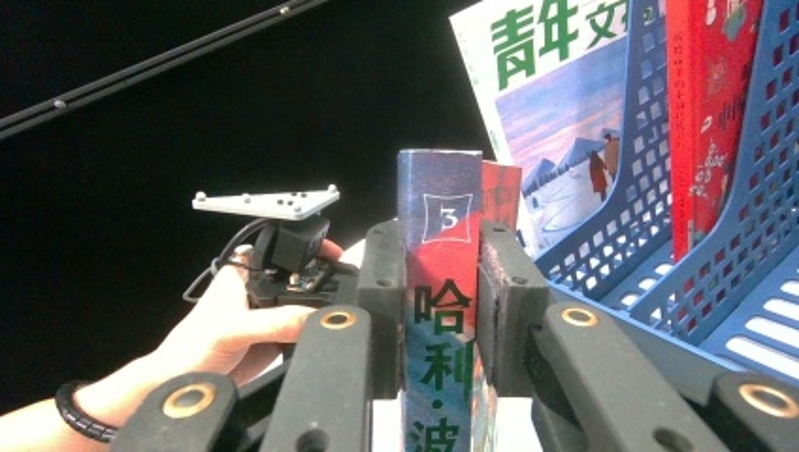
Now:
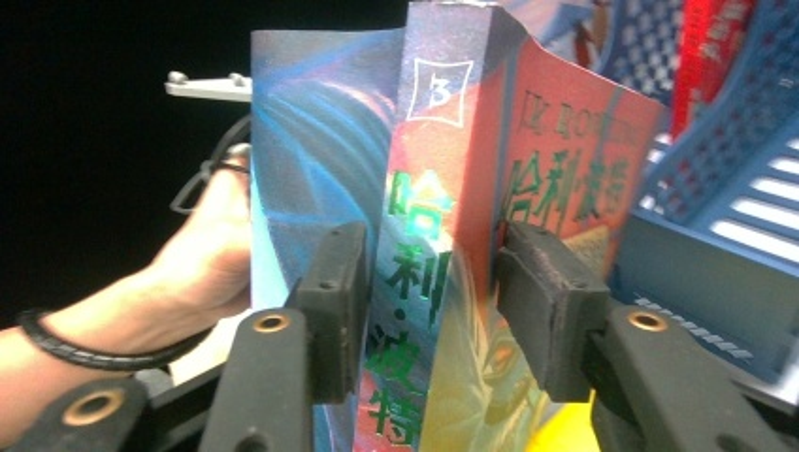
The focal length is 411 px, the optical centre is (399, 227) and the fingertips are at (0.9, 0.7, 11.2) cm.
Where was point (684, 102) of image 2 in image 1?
[684, 231]
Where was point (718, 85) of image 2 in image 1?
[716, 217]
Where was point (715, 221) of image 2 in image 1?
[731, 339]
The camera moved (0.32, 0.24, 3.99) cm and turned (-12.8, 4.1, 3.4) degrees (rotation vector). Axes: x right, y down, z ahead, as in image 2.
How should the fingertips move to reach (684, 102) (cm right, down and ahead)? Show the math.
Same point in image 1: (684, 231)
Lens distortion: small
Without the rotation = (684, 231) rotated by (12.8, -4.1, -3.4) degrees = (646, 124)
Shift in x = 646 - 684 = -38 px
Pixels from centre = 646 - 399 = 247 px
Depth = (focal length * move right - pixels from centre * move ahead) / shift = (411 * 0.32 - 247 * 3.99) / (-38) = (131.52 - 985.53) / (-38) = -854.01 / (-38) = 22.5 cm
Right of the camera ≈ 15.8 cm
Down from the camera ≈ -6.9 cm
Offset = (right, down, depth) - fingertips = (15.8, -6.9, 22.5) - (0.9, 0.7, 11.2) = (14.9, -7.6, 11.3) cm
Between the fingers? no
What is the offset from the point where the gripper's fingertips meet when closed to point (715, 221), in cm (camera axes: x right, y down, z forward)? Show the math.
Same point in image 1: (731, 339)
Lens distortion: small
Without the rotation = (731, 339) rotated by (12.8, -4.1, -3.4) degrees = (679, 224)
Shift in x = 679 - 715 = -36 px
Pixels from centre = 679 - 399 = 280 px
Depth = (focal length * move right - pixels from centre * move ahead) / shift = (411 * 0.32 - 280 * 3.99) / (-36) = (131.52 - 1117.2) / (-36) = -985.68 / (-36) = 27.4 cm
Right of the camera ≈ 21.3 cm
Down from the camera ≈ -0.4 cm
Offset = (right, down, depth) - fingertips = (21.3, -0.4, 27.4) - (0.9, 0.7, 11.2) = (20.4, -1.1, 16.2) cm
Between the fingers? no
